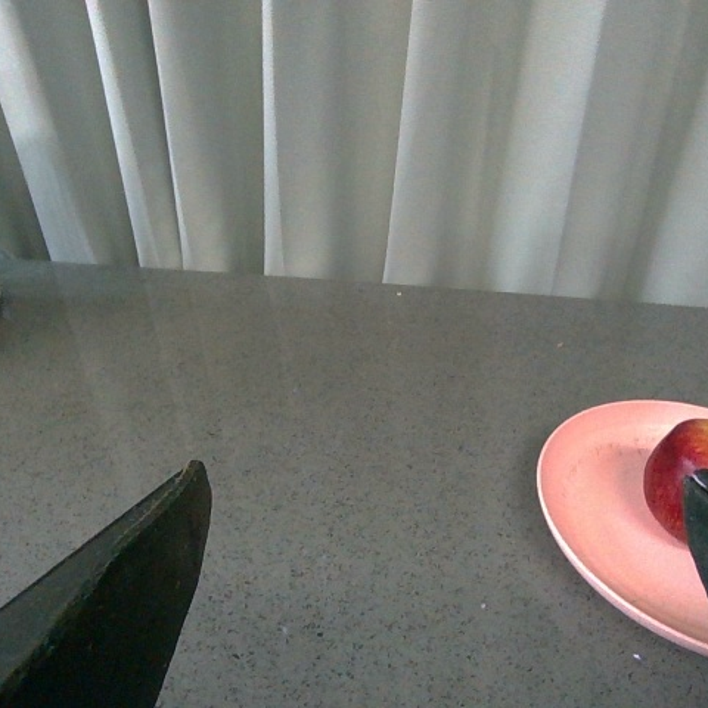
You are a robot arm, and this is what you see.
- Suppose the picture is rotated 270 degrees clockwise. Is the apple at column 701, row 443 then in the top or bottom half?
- Top
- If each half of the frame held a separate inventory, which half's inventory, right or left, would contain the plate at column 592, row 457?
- Right
